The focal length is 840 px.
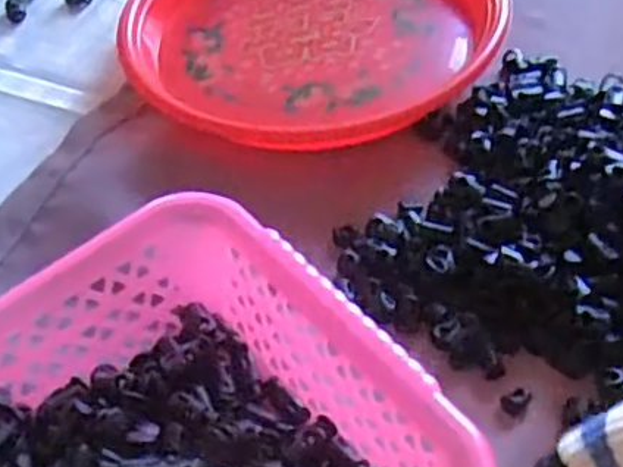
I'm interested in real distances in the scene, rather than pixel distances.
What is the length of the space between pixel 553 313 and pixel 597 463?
0.203m

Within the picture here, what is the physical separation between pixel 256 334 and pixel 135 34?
26.5 cm

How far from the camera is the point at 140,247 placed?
40.9cm

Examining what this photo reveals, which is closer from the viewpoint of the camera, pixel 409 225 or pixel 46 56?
pixel 409 225

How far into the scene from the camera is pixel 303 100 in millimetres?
544

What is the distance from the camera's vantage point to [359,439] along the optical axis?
1.245ft

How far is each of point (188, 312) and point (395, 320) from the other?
10.7 centimetres

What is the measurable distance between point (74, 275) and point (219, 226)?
0.232 ft

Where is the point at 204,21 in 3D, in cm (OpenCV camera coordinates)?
(-7.6, -15.2, 60.4)

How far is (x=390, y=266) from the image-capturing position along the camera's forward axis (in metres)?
0.446

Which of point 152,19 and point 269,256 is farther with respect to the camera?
point 152,19

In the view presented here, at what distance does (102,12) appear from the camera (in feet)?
2.098

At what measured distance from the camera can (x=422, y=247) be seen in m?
0.451

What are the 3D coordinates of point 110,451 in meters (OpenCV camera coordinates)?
(-0.088, 0.095, 0.373)

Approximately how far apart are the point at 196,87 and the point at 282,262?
0.213 meters

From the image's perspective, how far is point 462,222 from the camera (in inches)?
17.91

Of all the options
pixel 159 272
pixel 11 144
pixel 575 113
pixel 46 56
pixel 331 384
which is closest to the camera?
pixel 331 384

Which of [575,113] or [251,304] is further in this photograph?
[575,113]

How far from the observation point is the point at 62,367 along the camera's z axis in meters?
0.413

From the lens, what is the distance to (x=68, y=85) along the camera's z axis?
0.589 meters

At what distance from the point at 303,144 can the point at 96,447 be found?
0.233m

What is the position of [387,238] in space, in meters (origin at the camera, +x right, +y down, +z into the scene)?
(0.041, 0.003, 0.458)

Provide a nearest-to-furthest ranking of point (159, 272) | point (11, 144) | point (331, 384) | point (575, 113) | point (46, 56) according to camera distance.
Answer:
point (331, 384)
point (159, 272)
point (575, 113)
point (11, 144)
point (46, 56)
